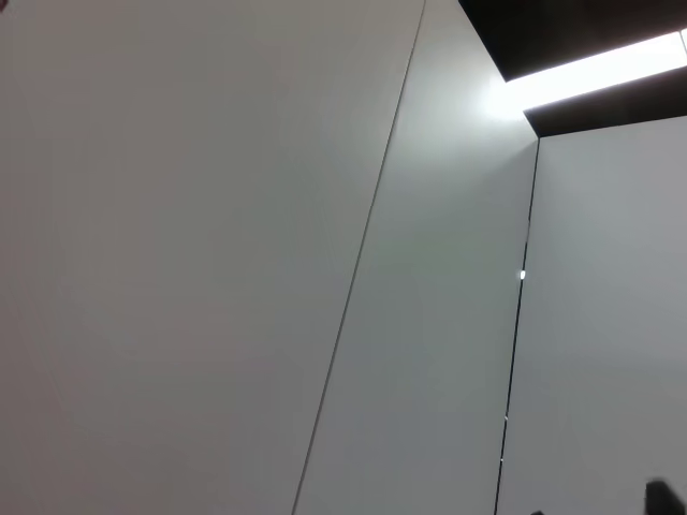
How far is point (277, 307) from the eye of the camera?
0.566m

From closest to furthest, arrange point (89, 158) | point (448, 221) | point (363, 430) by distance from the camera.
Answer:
point (89, 158), point (363, 430), point (448, 221)

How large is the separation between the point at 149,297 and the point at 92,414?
88 mm

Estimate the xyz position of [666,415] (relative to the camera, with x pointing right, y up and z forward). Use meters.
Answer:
(0.393, -0.186, 0.787)

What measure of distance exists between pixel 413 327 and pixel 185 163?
34.5 cm

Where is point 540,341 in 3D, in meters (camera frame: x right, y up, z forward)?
(0.293, -0.117, 0.944)

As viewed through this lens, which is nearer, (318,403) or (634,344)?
(318,403)

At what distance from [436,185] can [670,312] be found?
347mm

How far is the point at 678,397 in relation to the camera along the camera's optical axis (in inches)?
31.09

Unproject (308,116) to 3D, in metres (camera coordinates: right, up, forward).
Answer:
(-0.027, 0.139, 0.629)

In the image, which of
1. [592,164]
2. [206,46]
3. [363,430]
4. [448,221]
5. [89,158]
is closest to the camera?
[89,158]

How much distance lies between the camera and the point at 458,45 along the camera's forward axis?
0.914m

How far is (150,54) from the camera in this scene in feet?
1.622

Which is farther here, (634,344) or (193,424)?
(634,344)

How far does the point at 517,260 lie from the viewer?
1015 mm

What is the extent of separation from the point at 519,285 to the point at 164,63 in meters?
0.678

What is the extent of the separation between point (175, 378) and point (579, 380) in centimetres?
59.9

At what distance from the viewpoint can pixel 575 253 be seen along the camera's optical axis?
0.986m

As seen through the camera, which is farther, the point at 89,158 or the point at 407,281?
the point at 407,281

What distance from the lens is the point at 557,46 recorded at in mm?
2755

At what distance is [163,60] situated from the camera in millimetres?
502

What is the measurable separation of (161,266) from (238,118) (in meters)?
0.153

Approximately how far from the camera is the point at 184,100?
1.681 ft
